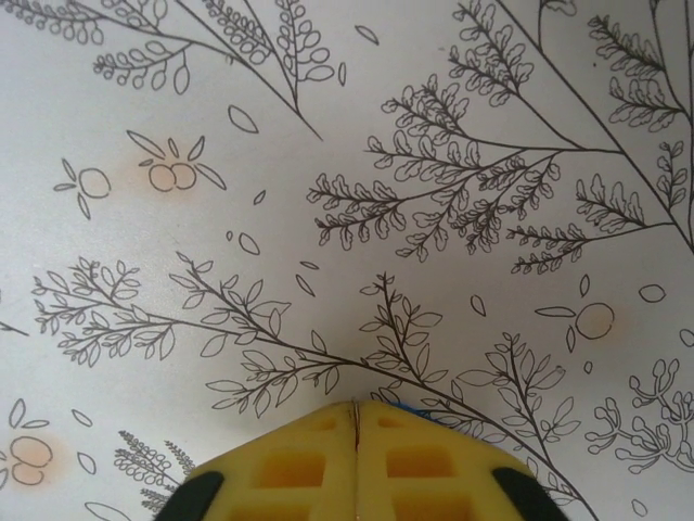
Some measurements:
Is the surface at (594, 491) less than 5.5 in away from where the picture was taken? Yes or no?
Yes.
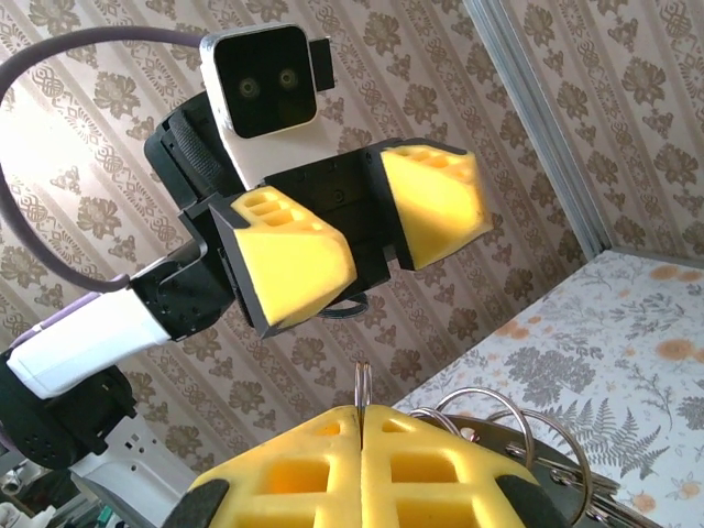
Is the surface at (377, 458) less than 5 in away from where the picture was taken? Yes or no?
Yes.
